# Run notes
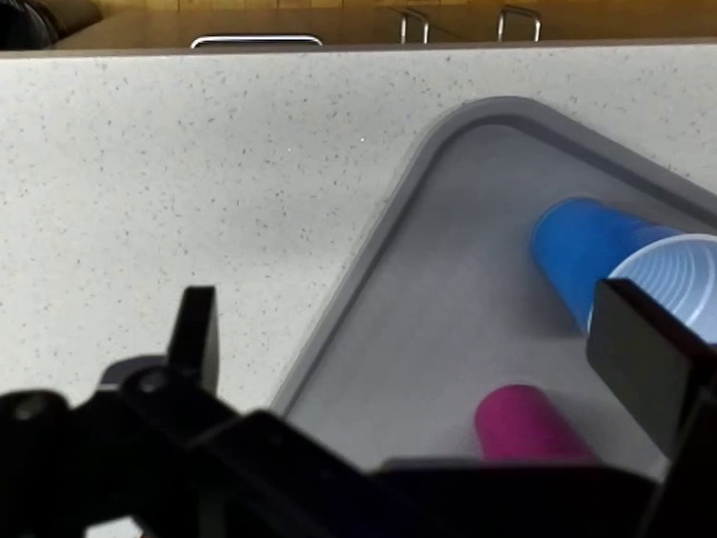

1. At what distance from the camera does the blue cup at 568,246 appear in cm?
44.5
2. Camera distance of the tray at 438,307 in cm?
50.5
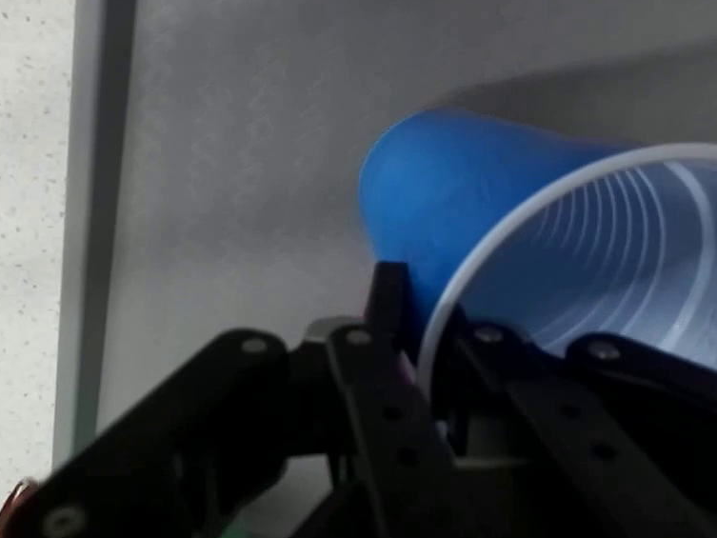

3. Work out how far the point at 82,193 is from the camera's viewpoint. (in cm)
29.0
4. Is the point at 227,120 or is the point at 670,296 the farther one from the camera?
point at 227,120
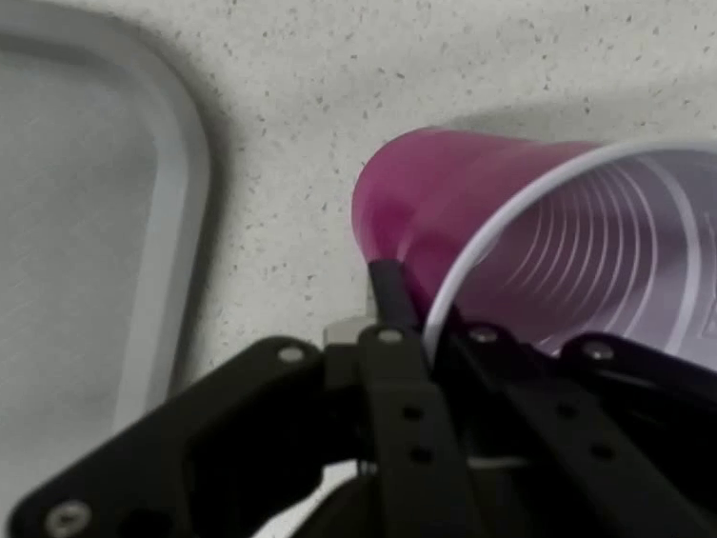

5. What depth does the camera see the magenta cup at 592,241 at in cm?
21.0
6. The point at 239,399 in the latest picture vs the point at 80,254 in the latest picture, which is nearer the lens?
point at 239,399 in the latest picture
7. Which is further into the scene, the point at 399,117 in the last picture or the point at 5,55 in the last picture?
point at 399,117 in the last picture
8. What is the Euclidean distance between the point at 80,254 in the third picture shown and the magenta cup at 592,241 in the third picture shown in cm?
19.1
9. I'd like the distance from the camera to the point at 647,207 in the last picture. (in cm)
18.9
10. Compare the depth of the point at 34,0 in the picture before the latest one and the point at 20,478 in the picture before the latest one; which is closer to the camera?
point at 34,0 in the picture before the latest one
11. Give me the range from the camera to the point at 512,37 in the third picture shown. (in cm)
28.2
